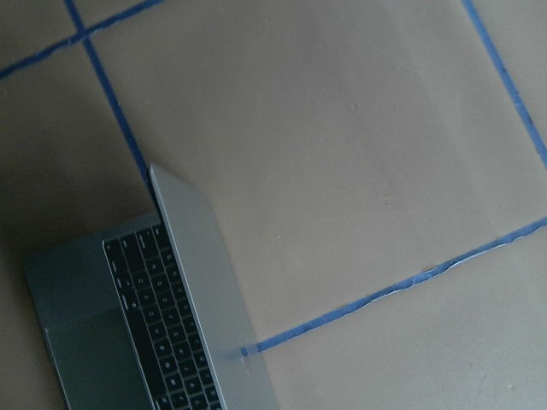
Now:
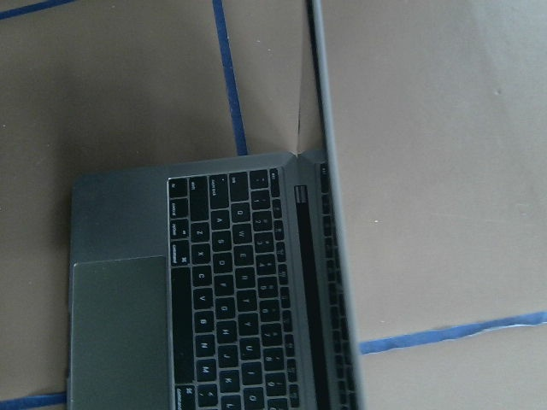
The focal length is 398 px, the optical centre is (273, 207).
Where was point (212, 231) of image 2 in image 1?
[150, 276]
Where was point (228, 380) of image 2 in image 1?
[192, 385]
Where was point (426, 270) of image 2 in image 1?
[322, 266]
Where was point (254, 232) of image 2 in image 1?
hidden
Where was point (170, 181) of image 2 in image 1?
[105, 244]
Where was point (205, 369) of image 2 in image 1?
[173, 381]
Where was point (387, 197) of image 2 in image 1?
[283, 216]
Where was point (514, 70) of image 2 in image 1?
[364, 84]
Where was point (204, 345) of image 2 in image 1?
[167, 365]
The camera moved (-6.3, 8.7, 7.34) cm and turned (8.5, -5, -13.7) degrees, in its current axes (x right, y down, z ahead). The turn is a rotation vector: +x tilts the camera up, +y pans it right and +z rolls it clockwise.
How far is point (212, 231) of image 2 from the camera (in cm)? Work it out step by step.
Match in image 1: (150, 276)
Lens distortion: small
Corrected for the turn = (150, 276) rotated by (-8.5, 5, 13.7) degrees = (164, 308)
Parallax in y = 308 - 231 = 77 px
Pixels from centre = 308 - 207 = 101 px
Depth = (focal length * move down - pixels from centre * move ahead) / parallax = (398 * 8.7 - 101 * 7.34) / 77 = (3462.6 - 741.34) / 77 = 2721.26 / 77 = 35.3 cm
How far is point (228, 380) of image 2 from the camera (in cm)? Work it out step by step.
Match in image 1: (192, 385)
Lens distortion: small
Corrected for the turn = (192, 385) rotated by (-8.5, 5, 13.7) degrees = (173, 434)
Parallax in x = 173 - 228 = -55 px
Pixels from centre = 173 - 273 = -100 px
Depth = (focal length * move right - pixels from centre * move ahead) / parallax = (398 * (-6.3) - (-100) * 7.34) / (-55) = (-2507.4 - (-734)) / (-55) = -1773.4 / (-55) = 32.2 cm
